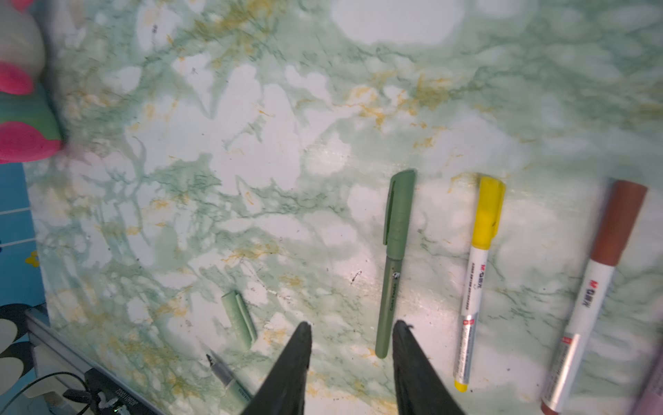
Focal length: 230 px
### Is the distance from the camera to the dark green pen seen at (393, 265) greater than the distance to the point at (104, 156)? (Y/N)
N

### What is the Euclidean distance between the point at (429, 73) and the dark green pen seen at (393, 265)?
121 millimeters

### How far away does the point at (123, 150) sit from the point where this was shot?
265 millimeters

